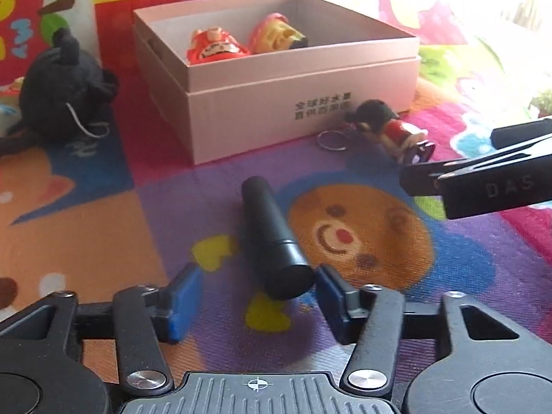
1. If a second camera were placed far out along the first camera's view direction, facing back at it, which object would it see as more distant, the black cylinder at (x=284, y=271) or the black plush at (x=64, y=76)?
the black cylinder
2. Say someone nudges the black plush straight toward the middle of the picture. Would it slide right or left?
right
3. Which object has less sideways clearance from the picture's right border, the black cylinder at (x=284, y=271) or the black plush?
the black cylinder
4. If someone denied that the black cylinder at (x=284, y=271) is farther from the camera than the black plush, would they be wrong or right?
right
